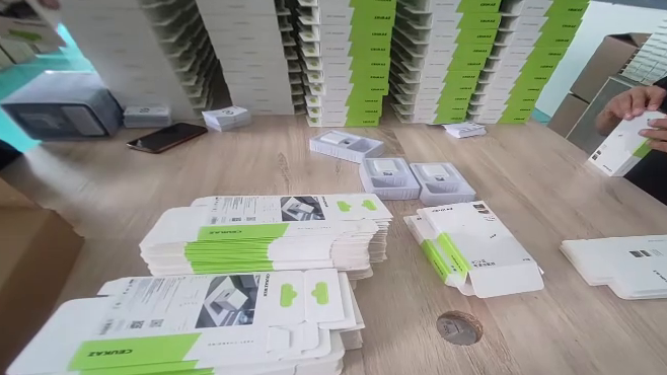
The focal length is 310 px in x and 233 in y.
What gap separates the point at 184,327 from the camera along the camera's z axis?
10.08 inches

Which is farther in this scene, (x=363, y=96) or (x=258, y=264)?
(x=363, y=96)

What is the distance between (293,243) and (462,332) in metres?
0.23

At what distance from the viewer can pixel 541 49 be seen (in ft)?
2.56

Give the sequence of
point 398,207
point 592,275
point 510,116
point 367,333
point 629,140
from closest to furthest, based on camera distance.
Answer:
1. point 367,333
2. point 592,275
3. point 398,207
4. point 629,140
5. point 510,116

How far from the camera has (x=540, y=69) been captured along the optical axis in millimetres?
813

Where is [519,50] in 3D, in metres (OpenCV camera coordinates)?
(0.415, -0.389, 0.782)

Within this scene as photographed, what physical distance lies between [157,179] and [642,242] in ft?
2.65

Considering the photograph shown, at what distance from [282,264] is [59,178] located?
52.8 centimetres

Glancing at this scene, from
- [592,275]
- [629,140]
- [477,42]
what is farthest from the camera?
[477,42]

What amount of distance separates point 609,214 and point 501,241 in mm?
314

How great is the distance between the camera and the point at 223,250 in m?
0.32

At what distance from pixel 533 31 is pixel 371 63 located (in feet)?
1.16

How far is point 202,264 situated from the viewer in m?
0.33

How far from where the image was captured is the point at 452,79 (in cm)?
81.9

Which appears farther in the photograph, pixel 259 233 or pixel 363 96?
pixel 363 96

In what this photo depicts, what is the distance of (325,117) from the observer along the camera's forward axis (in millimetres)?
840

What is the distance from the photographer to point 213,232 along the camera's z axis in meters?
0.33

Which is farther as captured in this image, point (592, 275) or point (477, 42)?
point (477, 42)

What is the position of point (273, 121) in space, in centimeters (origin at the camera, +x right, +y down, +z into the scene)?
(-14.3, -19.8, 87.1)

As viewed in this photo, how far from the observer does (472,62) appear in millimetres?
798

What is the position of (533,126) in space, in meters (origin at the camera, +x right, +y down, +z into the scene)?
(0.543, -0.213, 0.885)

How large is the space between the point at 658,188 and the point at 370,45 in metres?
0.94
